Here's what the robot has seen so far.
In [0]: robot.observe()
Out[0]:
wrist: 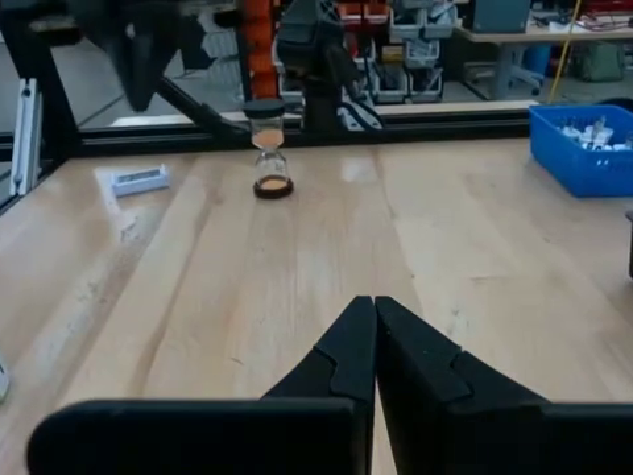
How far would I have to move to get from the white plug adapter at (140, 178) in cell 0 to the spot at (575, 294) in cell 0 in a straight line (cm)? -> About 47cm.
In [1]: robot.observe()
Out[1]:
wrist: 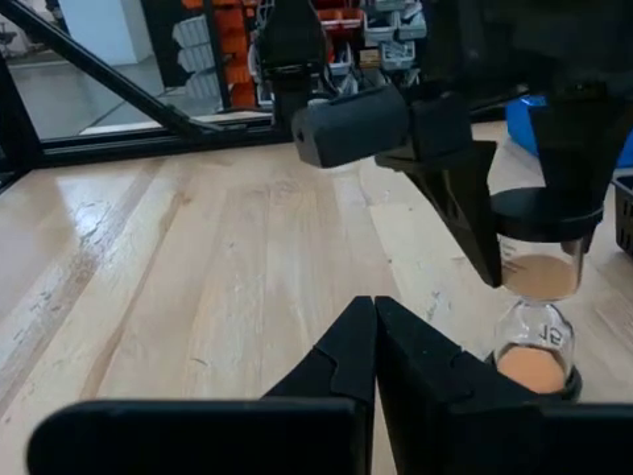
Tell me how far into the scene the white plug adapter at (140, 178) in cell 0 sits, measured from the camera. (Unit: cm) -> About 52cm.
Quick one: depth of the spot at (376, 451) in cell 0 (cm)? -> About 23cm.
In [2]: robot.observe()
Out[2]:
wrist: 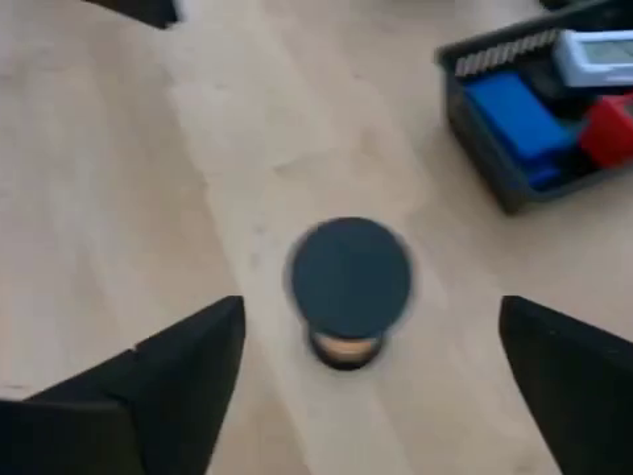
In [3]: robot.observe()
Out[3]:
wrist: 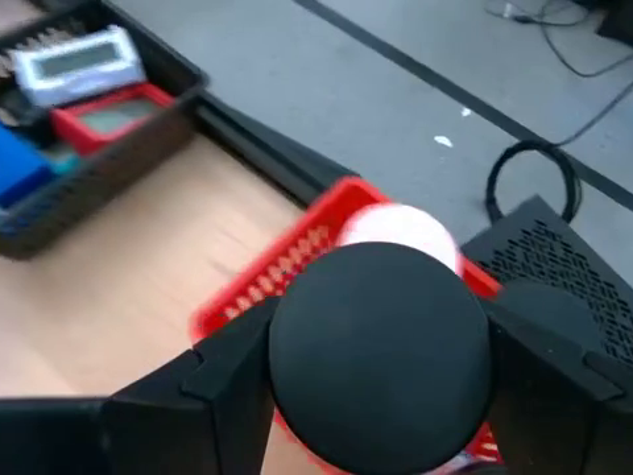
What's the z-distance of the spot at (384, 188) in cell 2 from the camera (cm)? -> About 27cm.
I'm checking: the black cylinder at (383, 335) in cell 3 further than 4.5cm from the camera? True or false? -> True.
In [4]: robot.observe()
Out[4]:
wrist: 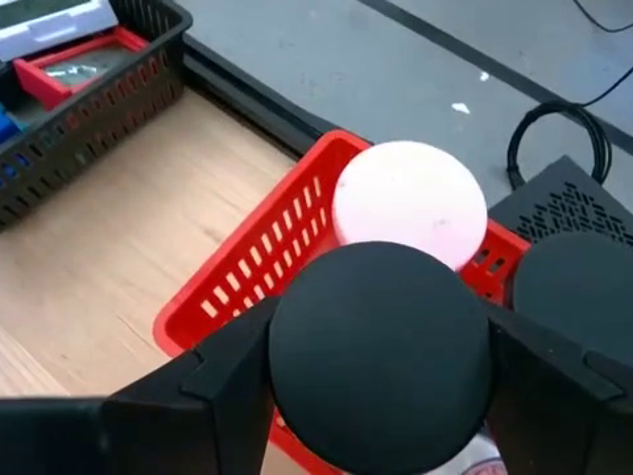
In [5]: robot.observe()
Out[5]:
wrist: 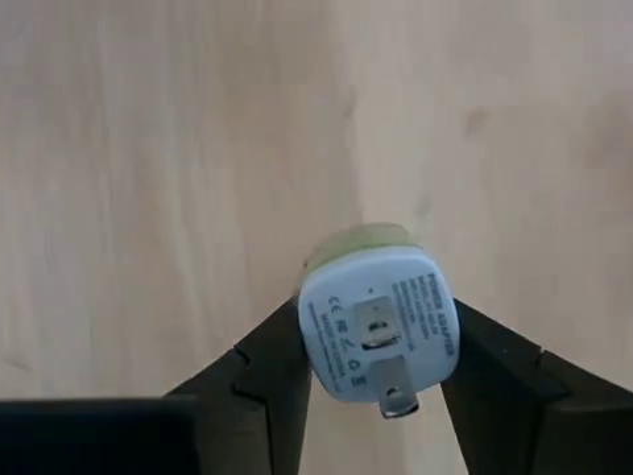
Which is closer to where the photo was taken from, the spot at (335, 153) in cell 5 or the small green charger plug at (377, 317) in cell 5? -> The small green charger plug at (377, 317) in cell 5.
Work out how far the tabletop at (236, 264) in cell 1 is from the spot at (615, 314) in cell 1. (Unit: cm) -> About 27cm.
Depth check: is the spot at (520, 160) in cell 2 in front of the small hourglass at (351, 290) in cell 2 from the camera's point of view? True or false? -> False.
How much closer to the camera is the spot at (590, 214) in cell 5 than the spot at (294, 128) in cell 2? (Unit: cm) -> 13cm.
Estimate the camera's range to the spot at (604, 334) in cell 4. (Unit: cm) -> About 11cm.
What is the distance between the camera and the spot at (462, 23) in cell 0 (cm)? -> About 204cm.
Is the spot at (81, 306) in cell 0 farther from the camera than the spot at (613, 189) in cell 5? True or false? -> True.
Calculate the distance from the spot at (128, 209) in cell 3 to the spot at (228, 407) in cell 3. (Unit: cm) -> About 23cm.
